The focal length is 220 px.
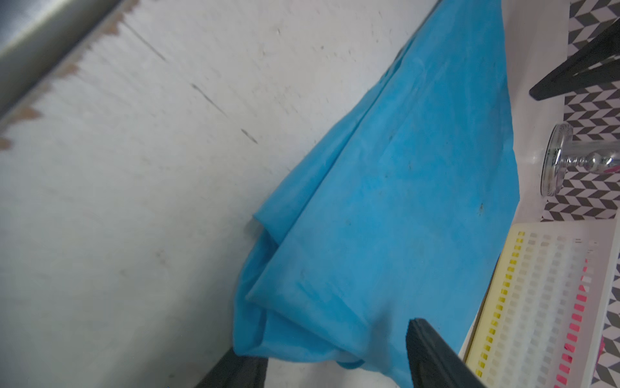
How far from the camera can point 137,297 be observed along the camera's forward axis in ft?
0.23

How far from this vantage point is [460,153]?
0.530 feet

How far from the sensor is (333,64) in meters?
0.10

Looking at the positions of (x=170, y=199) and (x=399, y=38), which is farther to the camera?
(x=399, y=38)

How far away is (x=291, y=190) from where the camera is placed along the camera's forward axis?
8.9cm

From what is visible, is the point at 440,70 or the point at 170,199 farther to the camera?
the point at 440,70

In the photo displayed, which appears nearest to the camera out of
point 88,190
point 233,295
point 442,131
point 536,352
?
point 88,190

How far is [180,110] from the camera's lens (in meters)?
0.07

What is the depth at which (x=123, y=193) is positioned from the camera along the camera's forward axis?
6.6 cm

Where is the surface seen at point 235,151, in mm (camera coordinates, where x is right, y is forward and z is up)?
(-30, 83, 16)

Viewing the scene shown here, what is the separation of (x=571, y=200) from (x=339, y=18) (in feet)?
2.42

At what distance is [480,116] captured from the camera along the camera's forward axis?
172mm

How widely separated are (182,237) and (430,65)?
15.3 centimetres

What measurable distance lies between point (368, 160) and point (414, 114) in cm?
4.6

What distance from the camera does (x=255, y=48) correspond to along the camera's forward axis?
0.08 metres

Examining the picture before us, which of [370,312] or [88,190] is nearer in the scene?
[88,190]

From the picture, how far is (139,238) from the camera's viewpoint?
6.9 cm

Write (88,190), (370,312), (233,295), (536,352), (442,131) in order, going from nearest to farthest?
(88,190)
(233,295)
(370,312)
(442,131)
(536,352)

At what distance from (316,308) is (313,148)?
0.07 metres

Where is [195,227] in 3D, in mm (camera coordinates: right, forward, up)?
(-43, 78, -10)

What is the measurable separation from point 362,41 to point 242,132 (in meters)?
0.07

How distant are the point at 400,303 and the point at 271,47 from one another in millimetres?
140

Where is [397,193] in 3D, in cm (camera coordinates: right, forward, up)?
(4.6, 11.9, 0.2)
